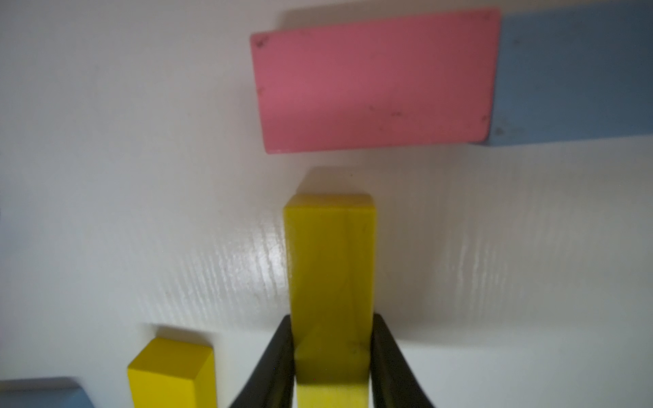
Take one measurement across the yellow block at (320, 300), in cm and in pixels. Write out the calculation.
Real size ≈ 2.8 cm
Edges: (289, 300), (373, 300)
Size in pixels = 373 − 289 = 84 px
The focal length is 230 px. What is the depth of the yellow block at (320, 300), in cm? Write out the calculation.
Distance from the camera = focal length × real size / size in pixels = 230 × 2.8 / 84 = 7.7 cm
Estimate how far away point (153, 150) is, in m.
0.082
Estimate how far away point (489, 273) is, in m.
0.088
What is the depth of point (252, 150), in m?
0.080
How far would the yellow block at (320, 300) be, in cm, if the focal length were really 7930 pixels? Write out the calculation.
Distance from the camera = focal length × real size / size in pixels = 7930 × 2.8 / 84 = 264.3 cm
